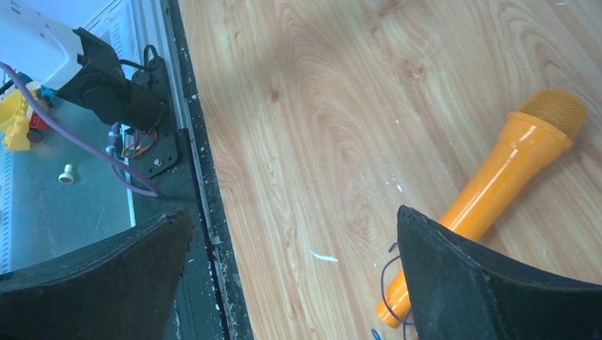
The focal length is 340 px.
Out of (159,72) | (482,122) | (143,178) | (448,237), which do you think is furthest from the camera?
(159,72)

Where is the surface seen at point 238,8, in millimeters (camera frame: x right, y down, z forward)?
(-93, -240, 504)

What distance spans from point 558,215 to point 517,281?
10.39 inches

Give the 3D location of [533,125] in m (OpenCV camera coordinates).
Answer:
(0.175, -0.034, 0.252)

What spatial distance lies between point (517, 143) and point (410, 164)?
0.320 ft

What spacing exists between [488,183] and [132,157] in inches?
19.11

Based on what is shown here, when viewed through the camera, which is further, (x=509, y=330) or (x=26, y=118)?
(x=26, y=118)

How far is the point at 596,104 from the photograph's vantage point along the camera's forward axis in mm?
274

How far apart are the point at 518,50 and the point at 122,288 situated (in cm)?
36.3

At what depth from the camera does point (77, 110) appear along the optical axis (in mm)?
643

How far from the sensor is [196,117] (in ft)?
1.638

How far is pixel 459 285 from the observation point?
0.277ft

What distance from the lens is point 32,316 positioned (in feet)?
0.209

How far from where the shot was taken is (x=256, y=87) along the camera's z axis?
17.85 inches

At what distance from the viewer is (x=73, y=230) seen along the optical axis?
1.859 ft

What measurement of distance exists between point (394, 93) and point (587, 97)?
0.163 m

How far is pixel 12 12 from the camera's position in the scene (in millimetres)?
329

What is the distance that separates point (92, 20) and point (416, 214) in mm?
799

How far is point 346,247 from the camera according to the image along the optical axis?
13.71 inches

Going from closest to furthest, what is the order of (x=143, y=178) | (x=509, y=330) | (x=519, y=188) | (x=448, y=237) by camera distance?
1. (x=509, y=330)
2. (x=448, y=237)
3. (x=519, y=188)
4. (x=143, y=178)

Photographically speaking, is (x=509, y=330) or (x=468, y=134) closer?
(x=509, y=330)

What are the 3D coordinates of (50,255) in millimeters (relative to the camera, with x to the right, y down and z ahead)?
(-432, 149, 582)
